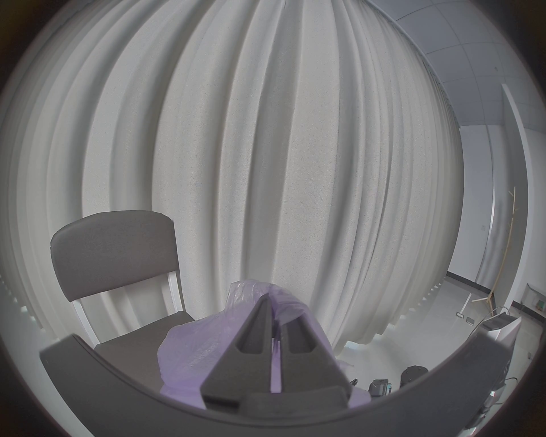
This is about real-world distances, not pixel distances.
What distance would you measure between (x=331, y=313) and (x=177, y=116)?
0.808m

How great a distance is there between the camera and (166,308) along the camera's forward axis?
46.4 cm

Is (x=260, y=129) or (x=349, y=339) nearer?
(x=260, y=129)

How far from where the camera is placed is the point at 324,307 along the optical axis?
1.540 ft

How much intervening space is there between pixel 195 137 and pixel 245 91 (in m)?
0.173

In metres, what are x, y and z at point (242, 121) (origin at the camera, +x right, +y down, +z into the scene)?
(-0.069, -0.224, 0.298)

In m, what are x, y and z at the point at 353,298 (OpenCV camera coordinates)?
(0.308, 0.303, 0.476)

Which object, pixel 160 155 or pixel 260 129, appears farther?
pixel 160 155

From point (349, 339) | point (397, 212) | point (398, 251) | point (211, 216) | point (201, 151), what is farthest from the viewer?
point (349, 339)

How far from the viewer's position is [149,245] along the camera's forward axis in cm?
35.5

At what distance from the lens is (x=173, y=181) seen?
1.186 feet

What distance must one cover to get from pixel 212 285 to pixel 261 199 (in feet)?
1.057

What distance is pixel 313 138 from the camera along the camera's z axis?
369 millimetres

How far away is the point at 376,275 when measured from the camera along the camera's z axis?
588 mm

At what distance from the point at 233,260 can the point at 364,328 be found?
3.180 feet

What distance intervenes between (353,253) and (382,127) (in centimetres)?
42.3

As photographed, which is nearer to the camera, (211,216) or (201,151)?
(201,151)

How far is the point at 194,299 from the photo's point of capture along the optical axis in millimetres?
422

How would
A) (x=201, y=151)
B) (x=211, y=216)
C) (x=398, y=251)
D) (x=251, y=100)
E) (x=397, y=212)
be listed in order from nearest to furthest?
(x=251, y=100) → (x=201, y=151) → (x=211, y=216) → (x=397, y=212) → (x=398, y=251)

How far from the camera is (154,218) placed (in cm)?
37.4

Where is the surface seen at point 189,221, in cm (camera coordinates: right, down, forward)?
(-23.1, 0.8, 37.8)

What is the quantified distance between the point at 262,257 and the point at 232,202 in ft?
0.563

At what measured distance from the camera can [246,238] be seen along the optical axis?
1.058ft
